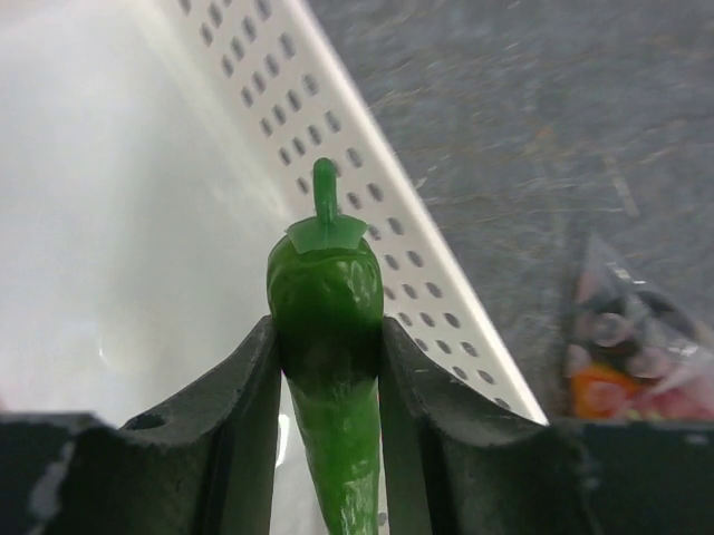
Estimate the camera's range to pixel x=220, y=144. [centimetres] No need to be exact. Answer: about 23 centimetres
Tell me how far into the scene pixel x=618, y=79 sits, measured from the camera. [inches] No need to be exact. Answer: about 15 inches
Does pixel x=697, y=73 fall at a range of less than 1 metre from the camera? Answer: yes
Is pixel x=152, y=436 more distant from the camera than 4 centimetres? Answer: yes
